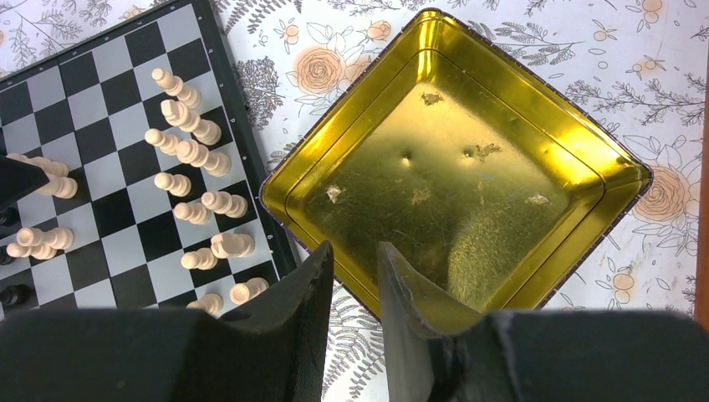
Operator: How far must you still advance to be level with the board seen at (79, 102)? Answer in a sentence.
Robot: In the gripper's forward direction, the gap from the tips to the board measures 17.5cm.
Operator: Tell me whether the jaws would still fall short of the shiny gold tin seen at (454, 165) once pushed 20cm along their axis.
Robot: No
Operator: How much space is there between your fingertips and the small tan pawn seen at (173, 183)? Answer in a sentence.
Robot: The small tan pawn seen at (173, 183) is located 17.5cm from the end effector's fingertips.
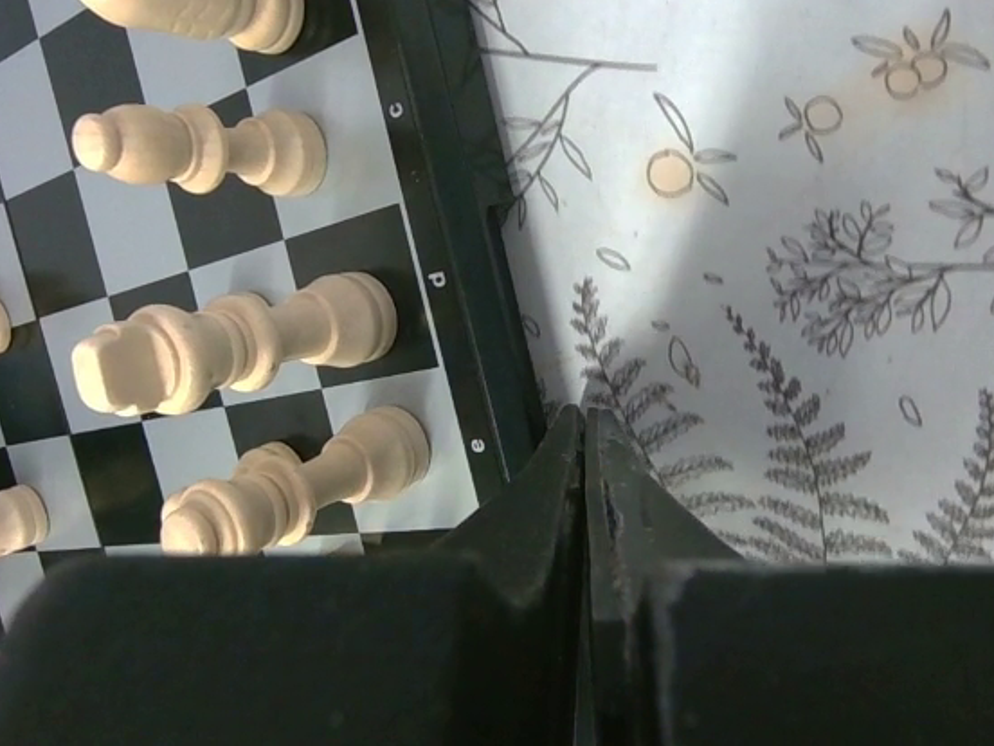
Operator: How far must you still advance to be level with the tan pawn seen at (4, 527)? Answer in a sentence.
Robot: In the gripper's forward direction, the gap from the tips to the tan pawn seen at (4, 527) measures 1.4cm.
